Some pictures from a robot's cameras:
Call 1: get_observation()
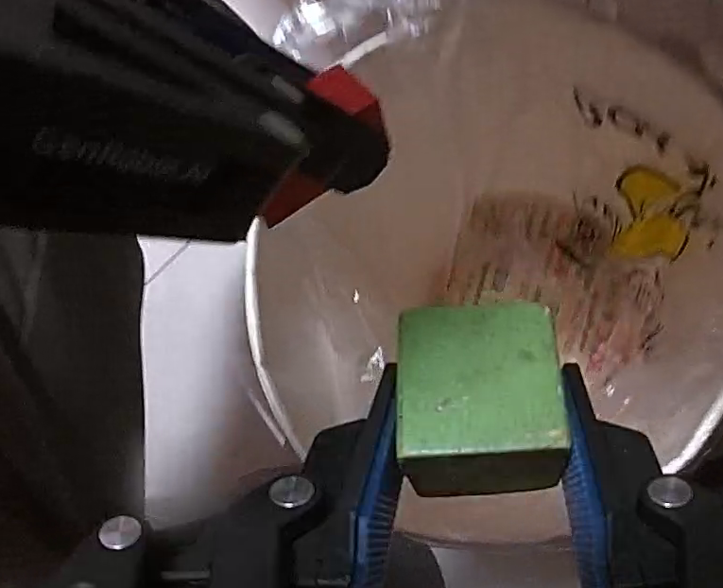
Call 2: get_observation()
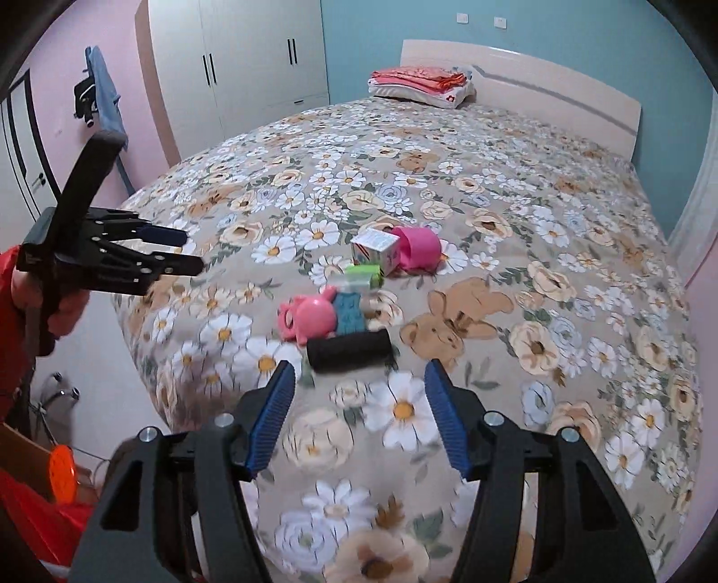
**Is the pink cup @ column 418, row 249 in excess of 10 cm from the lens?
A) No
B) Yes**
B

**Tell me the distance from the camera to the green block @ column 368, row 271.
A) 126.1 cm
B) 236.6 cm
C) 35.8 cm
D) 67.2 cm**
C

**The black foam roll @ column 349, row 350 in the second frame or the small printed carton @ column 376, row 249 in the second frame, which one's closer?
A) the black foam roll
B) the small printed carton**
A

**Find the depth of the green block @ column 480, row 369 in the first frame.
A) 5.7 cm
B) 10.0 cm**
B

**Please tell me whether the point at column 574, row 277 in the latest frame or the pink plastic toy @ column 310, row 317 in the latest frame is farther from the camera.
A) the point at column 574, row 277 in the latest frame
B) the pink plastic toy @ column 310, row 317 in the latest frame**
A

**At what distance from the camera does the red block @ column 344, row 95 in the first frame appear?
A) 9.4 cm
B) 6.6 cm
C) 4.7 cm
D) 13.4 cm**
D

